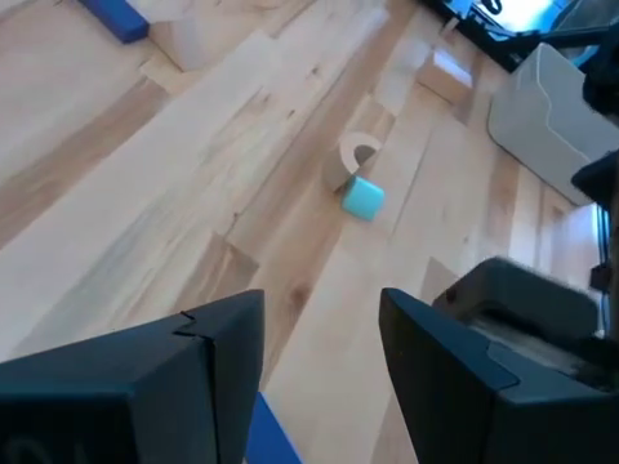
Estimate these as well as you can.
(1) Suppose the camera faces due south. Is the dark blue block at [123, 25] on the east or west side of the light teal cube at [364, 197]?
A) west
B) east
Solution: B)
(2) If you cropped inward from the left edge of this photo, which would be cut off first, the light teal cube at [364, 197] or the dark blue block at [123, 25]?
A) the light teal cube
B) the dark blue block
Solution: B)
